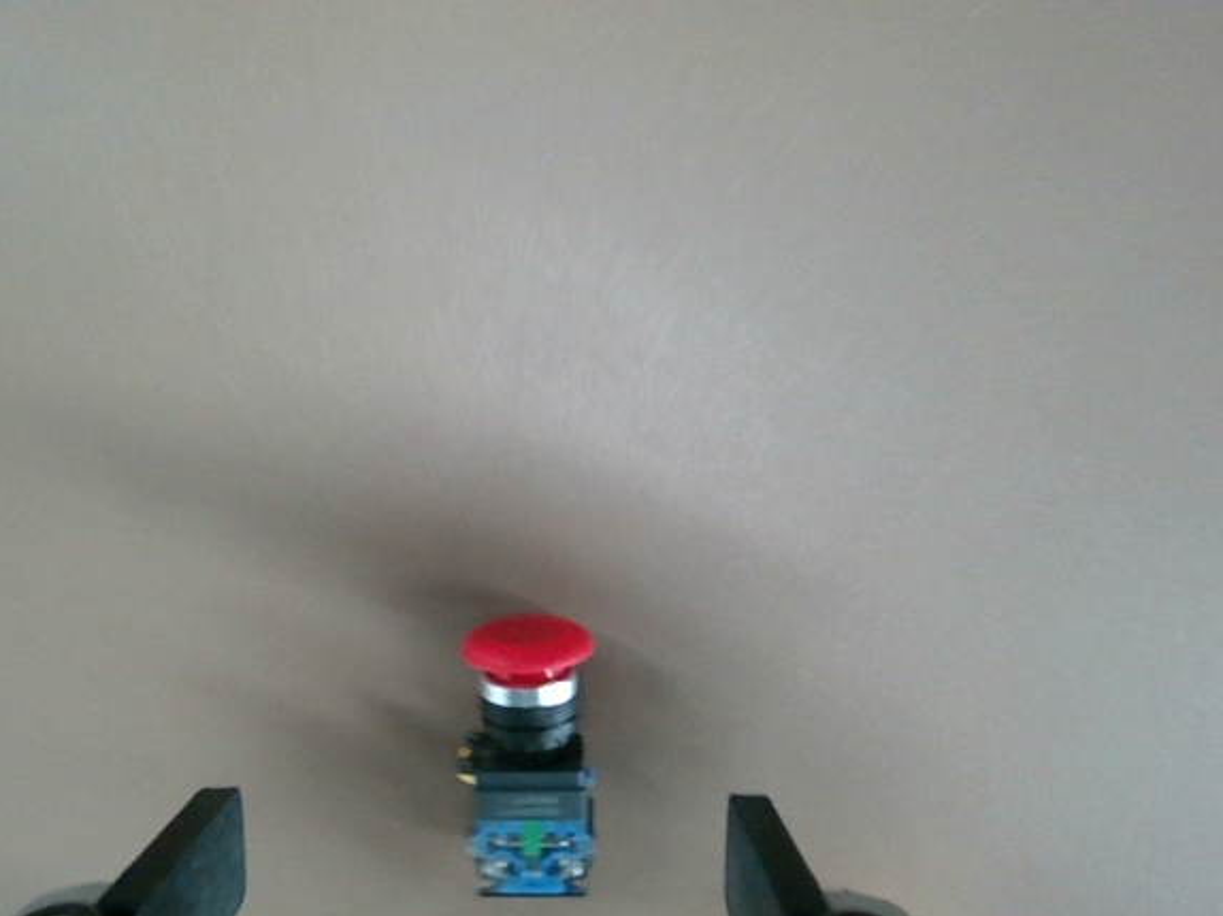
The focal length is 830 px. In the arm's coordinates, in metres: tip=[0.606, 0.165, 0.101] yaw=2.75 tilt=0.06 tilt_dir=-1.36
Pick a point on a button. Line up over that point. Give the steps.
Button: at (531, 750)
Going straight down, the gripper lands at: (514, 705)
Gap right in the image ≈ 0.005 m
Gap up in the image ≈ -0.014 m
Image right, in the arm's axes = (cos(yaw), sin(yaw)) = (cos(2.75), sin(2.75)) = (-0.924, 0.382)
Image up, in the arm's axes = (-sin(yaw), cos(yaw)) = (-0.382, -0.924)
Move = gap right * image right + gap up * image up = 0.005 * (-0.924, 0.382) + (-0.014) * (-0.382, -0.924) = (0.001, 0.015) m
New position = tip + move = (0.606, 0.165) + (0.001, 0.015) = (0.607, 0.180) m
Distance to move = sqrt(0.001^2 + 0.015^2) = 0.015 m
Already lined up (within 0.02 m)? 0.015 < 0.02, so yes
